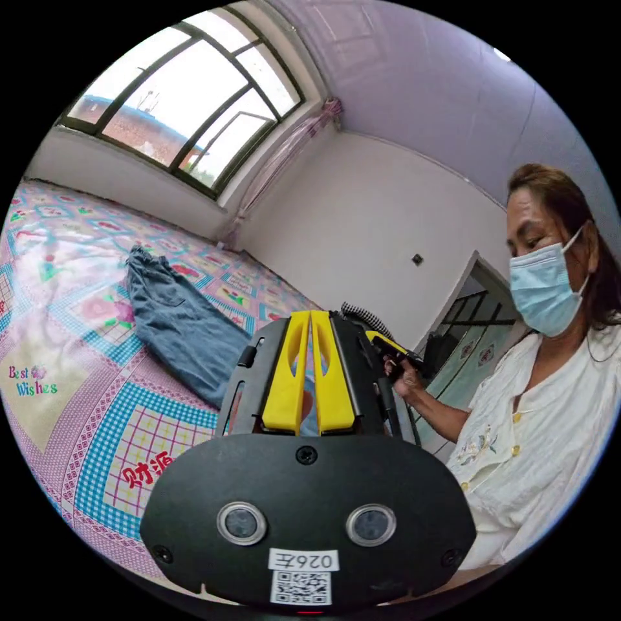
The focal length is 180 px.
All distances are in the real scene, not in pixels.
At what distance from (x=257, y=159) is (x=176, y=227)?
1.067 meters

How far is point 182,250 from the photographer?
89.0 centimetres

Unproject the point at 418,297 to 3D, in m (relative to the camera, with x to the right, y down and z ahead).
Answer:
(0.992, -0.180, 1.553)

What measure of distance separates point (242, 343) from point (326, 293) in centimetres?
142.7

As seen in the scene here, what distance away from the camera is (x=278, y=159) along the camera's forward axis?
1.467 meters

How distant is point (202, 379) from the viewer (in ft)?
0.953

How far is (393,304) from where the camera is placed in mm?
1636

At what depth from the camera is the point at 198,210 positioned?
1.376 meters

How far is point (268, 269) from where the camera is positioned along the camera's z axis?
6.738 feet

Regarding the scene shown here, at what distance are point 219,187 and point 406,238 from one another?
2027mm

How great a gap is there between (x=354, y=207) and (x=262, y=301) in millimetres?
1461

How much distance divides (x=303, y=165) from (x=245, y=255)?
4.506 feet

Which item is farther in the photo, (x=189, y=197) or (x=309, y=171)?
(x=309, y=171)

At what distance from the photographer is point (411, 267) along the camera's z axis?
5.125ft

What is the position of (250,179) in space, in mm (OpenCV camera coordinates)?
(-663, -1433, 1522)

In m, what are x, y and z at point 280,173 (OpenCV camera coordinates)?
(-0.361, -1.550, 1.592)

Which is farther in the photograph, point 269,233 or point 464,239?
point 269,233

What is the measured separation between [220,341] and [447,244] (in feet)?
6.612

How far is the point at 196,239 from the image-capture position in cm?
134.5

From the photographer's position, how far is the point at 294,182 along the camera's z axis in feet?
6.266

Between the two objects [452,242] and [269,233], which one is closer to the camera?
[452,242]
